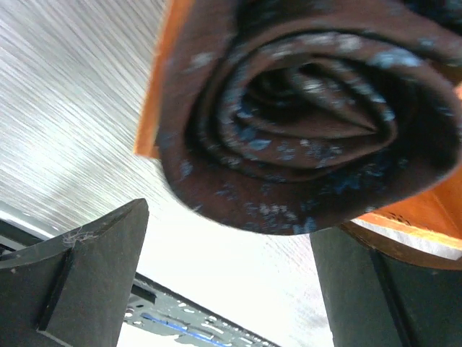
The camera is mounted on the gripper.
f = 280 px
From the hand's current position, the dark cloth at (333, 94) is to the right.
From the viewpoint of this photo, the dark cloth is 7 centimeters away.
